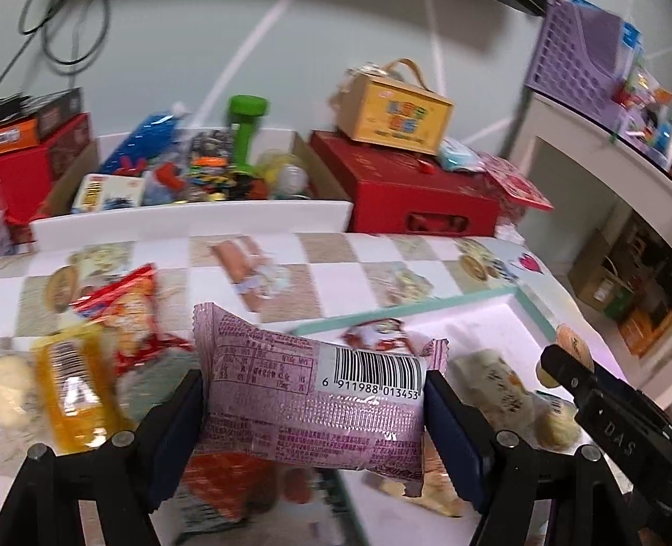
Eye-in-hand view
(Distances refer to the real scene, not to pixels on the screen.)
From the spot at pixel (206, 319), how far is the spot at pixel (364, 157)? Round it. 50cm
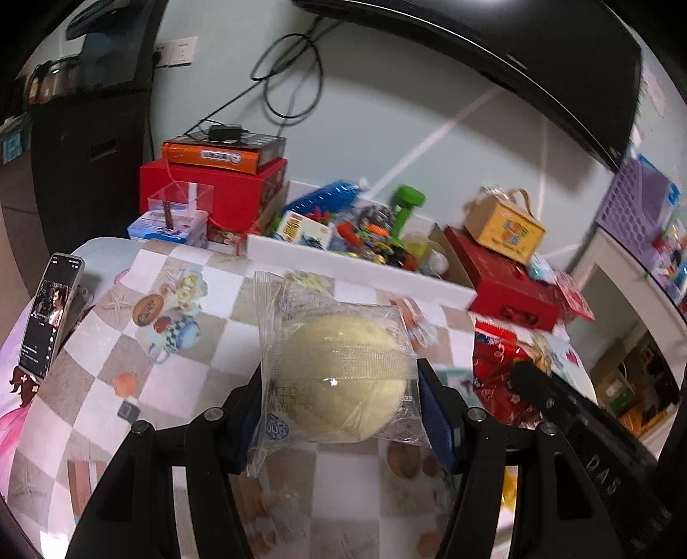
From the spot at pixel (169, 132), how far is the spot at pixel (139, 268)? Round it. 50cm
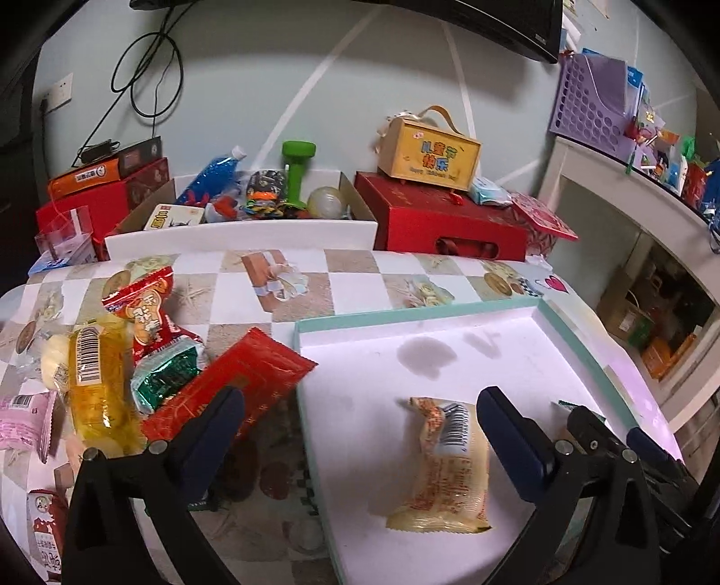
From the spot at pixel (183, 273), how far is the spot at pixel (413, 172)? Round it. 48cm
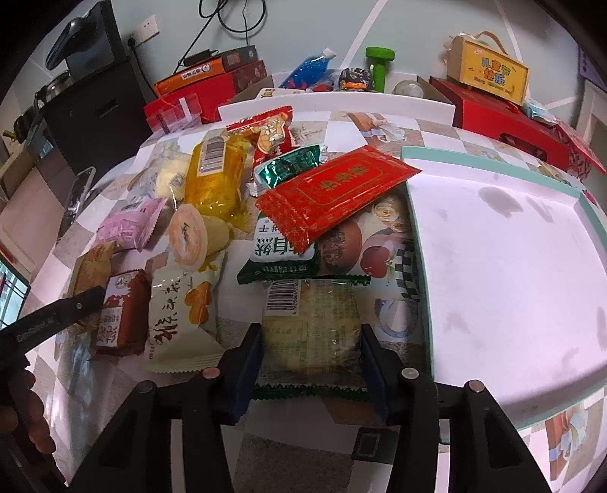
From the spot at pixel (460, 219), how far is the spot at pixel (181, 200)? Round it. 27cm
